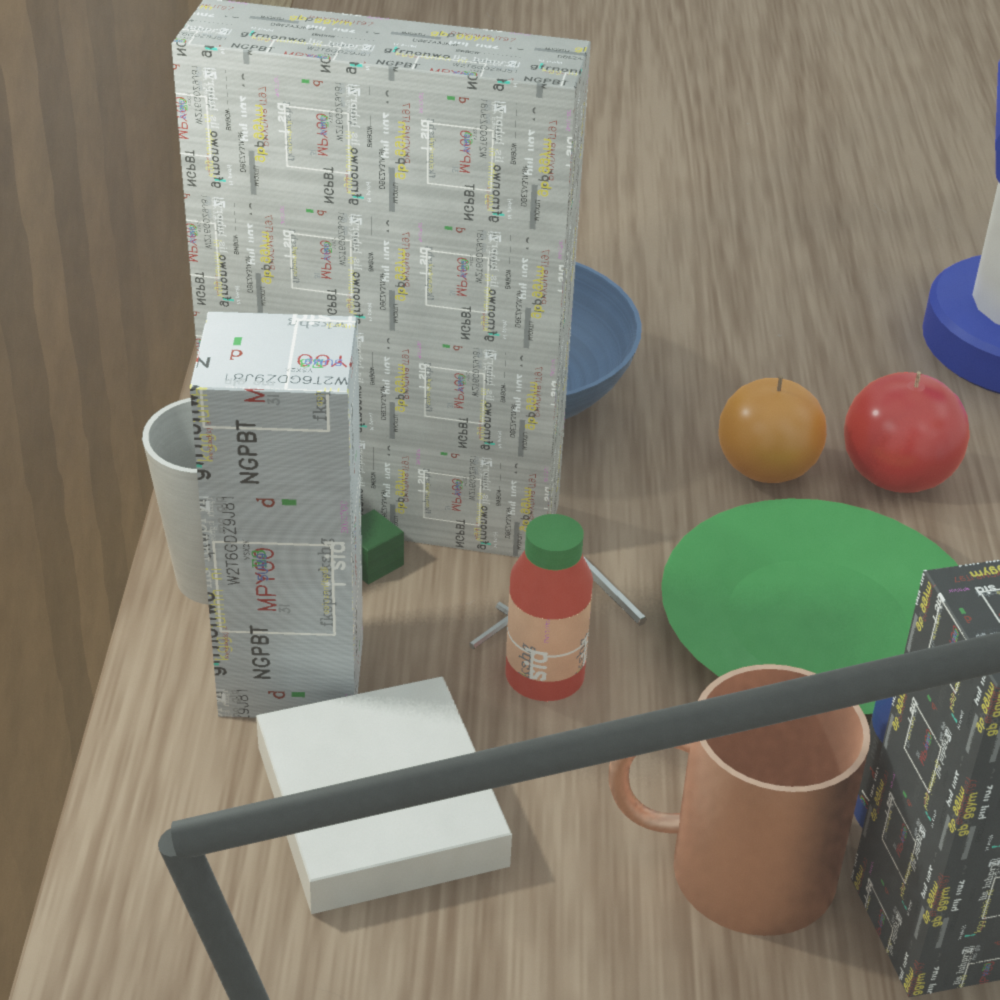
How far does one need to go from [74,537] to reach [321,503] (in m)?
0.787

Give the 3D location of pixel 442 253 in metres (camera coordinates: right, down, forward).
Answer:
(-0.030, -0.130, 0.980)

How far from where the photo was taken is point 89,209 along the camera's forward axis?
1.630m

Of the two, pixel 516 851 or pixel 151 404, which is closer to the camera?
pixel 516 851

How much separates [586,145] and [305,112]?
23.12 inches

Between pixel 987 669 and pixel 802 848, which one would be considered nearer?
pixel 987 669

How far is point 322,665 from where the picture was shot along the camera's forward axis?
0.968 meters

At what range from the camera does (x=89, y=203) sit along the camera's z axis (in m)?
1.629

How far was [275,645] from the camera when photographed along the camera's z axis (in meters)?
0.960

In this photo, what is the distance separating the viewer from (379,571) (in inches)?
42.50

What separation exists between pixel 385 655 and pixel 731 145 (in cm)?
65.2

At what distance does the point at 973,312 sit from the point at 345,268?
48.2cm

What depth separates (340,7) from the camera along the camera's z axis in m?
1.683

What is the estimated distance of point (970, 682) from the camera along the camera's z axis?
2.503ft

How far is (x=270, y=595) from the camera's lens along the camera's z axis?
93.8cm

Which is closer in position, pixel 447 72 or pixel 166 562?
pixel 447 72

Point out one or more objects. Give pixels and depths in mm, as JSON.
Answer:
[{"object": "box", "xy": [391, 838], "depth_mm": 900}, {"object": "cube", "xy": [380, 546], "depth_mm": 1068}]

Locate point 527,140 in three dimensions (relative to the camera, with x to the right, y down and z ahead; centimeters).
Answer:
(1.4, -17.9, 93.0)
